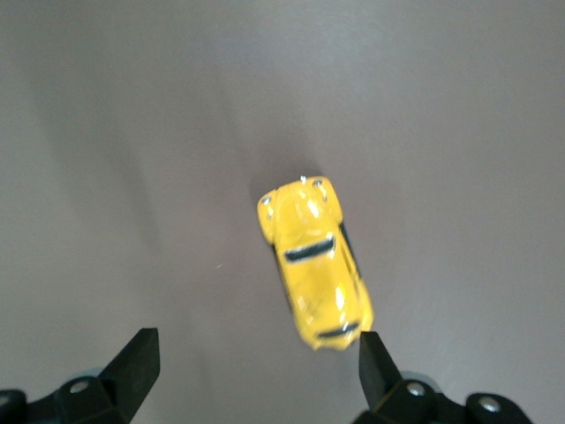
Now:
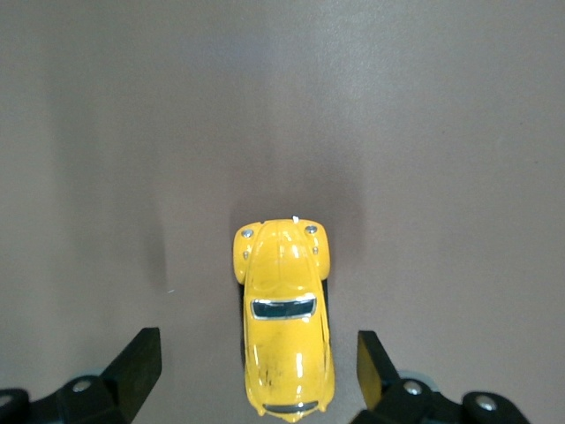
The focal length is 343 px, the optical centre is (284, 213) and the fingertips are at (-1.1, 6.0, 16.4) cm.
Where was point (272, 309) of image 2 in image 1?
[300, 255]
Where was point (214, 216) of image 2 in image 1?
[237, 195]
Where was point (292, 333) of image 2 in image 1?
[321, 268]
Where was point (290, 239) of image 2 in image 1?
[303, 196]
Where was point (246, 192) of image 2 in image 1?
[258, 168]
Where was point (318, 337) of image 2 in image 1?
[343, 267]
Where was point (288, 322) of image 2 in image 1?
[316, 260]
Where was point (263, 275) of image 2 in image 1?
[287, 229]
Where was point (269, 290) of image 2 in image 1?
[295, 239]
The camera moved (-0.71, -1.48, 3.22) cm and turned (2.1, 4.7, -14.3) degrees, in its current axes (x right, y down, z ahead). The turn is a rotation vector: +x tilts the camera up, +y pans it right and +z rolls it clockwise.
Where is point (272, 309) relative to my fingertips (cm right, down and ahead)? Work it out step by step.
Match in image 1: (300, 255)
Lens distortion: small
With the camera's turn undone = (300, 255) rotated by (-2.1, -4.7, 14.3) degrees = (260, 267)
Disparity in y = 267 − 309 = -42 px
Pixels from centre = 267 − 213 = 54 px
Depth = (focal length × move down − pixels from centre × move ahead) ÷ disparity = (343 × (-1.48) − 54 × 3.22) ÷ (-42) = (-507.64 − 173.88) ÷ (-42) = -681.52 ÷ (-42) = 16.2 cm
Right of the camera = (x − centre x) × depth ÷ focal length = (272 − 284) × 16.2 ÷ 343 = -0.6 cm
Down from the camera = (y − centre y) × depth ÷ focal length = (309 − 213) × 16.2 ÷ 343 = 4.5 cm
Offset = (right, down, depth) − fingertips = (-0.6, 4.5, 16.2) − (-1.1, 6.0, 16.4) = (0.5, -1.5, -0.2) cm
Between the fingers? maybe
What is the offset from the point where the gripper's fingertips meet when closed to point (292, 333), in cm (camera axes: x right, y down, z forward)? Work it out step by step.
Match in image 1: (321, 268)
Lens distortion: small
With the camera's turn undone = (321, 268) rotated by (-2.1, -4.7, 14.3) degrees = (277, 285)
Disparity in y = 285 − 333 = -48 px
Pixels from centre = 285 − 213 = 72 px
Depth = (focal length × move down − pixels from centre × move ahead) ÷ disparity = (343 × (-1.48) − 72 × 3.22) ÷ (-48) = (-507.64 − 231.84) ÷ (-48) = -739.48 ÷ (-48) = 15.4 cm
Right of the camera = (x − centre x) × depth ÷ focal length = (292 − 284) × 15.4 ÷ 343 = 0.4 cm
Down from the camera = (y − centre y) × depth ÷ focal length = (333 − 213) × 15.4 ÷ 343 = 5.4 cm
Offset = (right, down, depth) − fingertips = (0.4, 5.4, 15.4) − (-1.1, 6.0, 16.4) = (1.5, -0.6, -1.0) cm
Between the fingers? yes
